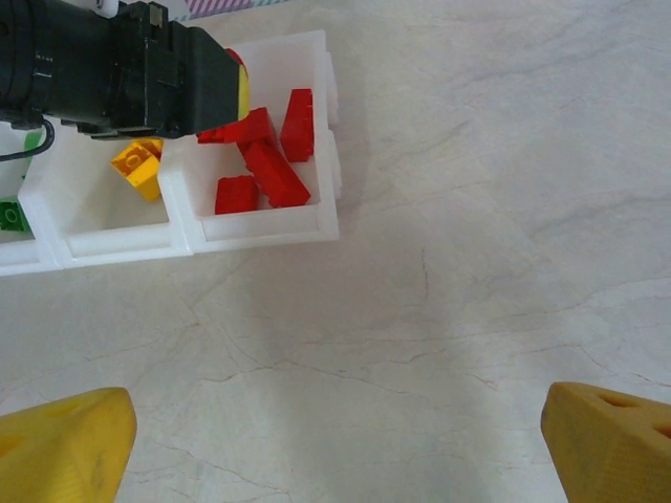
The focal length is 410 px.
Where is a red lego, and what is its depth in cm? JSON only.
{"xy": [297, 136], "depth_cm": 36.4}
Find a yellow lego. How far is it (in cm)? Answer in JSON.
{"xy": [138, 161], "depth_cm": 37.0}
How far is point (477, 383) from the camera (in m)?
0.275
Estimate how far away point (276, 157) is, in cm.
36.2
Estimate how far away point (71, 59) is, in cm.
19.1
